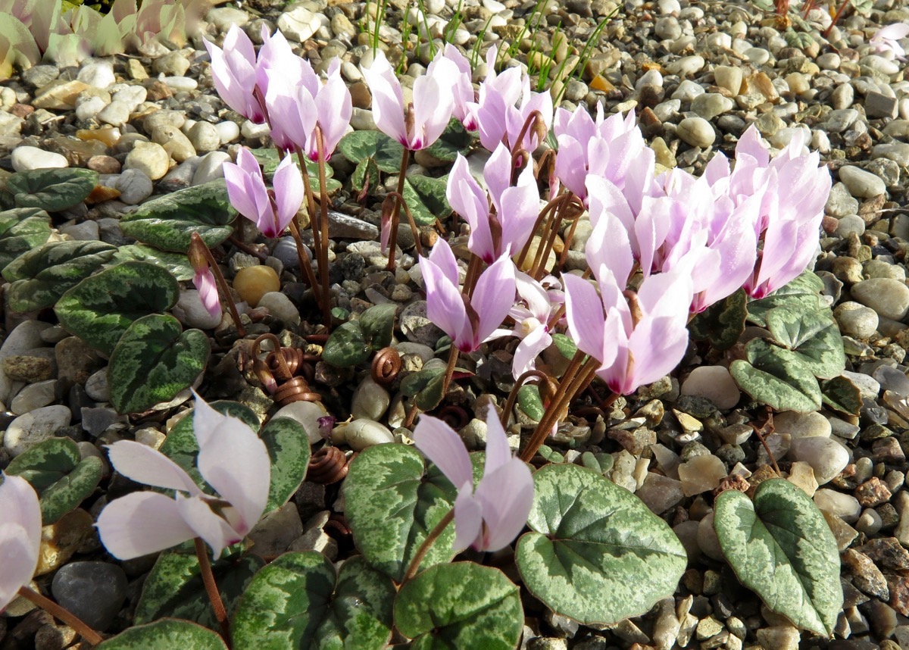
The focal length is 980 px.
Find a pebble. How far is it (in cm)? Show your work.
Location: (91, 592)
Endpoints: (54, 576), (122, 604)
Span in pixels = √((122 - 54)² + (604 - 576)²) = 74 px
Actual span ≈ 2.0 cm
Distance from the camera = focal length · actual span / span in pixels = 980 · 2.0 / 74 = 26.5 cm
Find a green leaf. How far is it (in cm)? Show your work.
Location: (595, 548)
Endpoints: (533, 501), (663, 597)
Span in pixels = √((663 - 533)² + (597 - 501)²) = 162 px
Actual span ≈ 4.1 cm
Distance from the camera = focal length · actual span / span in pixels = 980 · 4.1 / 162 = 24.8 cm
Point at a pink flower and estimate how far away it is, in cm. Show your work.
Location: (190, 503)
Endpoints: (101, 535), (267, 451)
Span in pixels = √((267 - 101)² + (535 - 451)²) = 186 px
Actual span ≈ 3.7 cm
Distance from the camera = focal length · actual span / span in pixels = 980 · 3.7 / 186 = 19.5 cm
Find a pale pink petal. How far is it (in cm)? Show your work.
Location: (232, 462)
Endpoints: (196, 395), (258, 520)
Span in pixels = √((258 - 196)² + (520 - 395)²) = 140 px
Actual span ≈ 2.8 cm
Distance from the camera = focal length · actual span / span in pixels = 980 · 2.8 / 140 = 19.6 cm
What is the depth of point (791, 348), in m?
0.34
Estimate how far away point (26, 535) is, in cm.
19.5
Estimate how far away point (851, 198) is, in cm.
45.1
